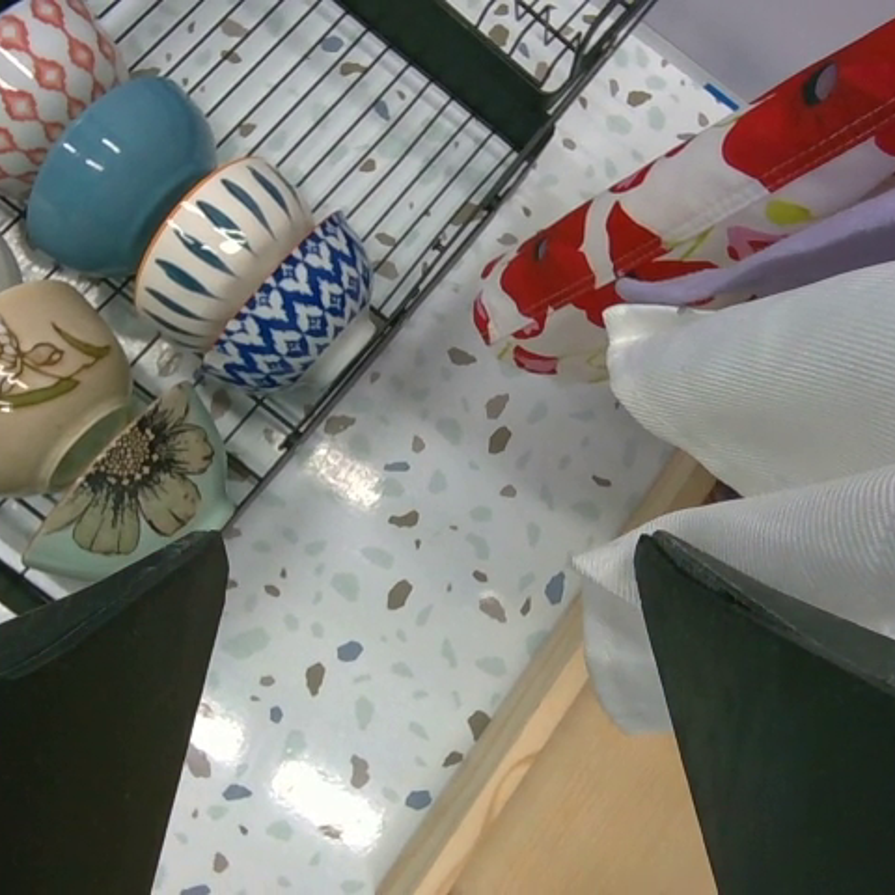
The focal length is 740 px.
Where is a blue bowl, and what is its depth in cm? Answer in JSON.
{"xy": [131, 157], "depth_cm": 35.2}
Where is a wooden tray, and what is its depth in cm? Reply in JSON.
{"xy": [562, 802], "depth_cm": 45.9}
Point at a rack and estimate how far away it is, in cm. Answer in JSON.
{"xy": [409, 112], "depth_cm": 49.9}
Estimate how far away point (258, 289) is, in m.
0.35
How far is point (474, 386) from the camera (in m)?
0.49
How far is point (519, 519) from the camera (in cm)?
48.1
